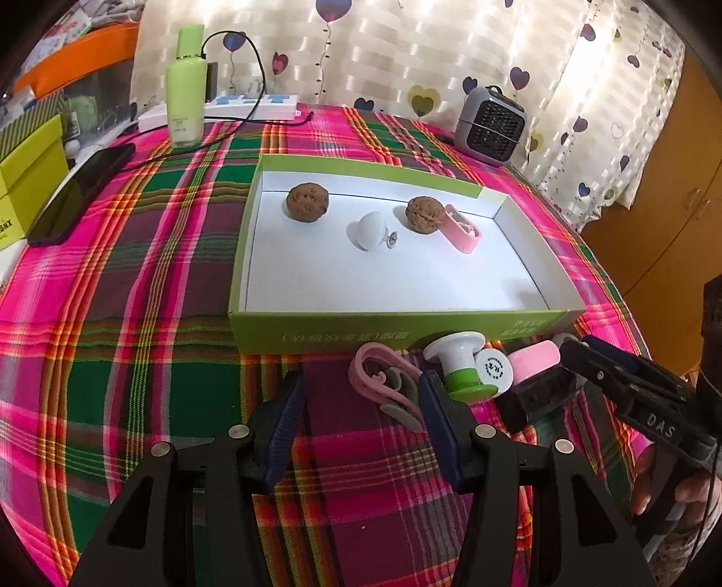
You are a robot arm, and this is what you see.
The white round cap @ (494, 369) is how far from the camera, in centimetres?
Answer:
13.4 cm.
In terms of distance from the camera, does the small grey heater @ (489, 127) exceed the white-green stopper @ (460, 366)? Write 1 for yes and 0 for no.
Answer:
1
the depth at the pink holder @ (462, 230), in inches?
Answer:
8.1 in.
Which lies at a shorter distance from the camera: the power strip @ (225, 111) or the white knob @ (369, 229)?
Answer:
The white knob.
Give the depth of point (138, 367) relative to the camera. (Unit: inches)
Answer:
4.2 in.
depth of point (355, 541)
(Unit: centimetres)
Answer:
8.8 cm.
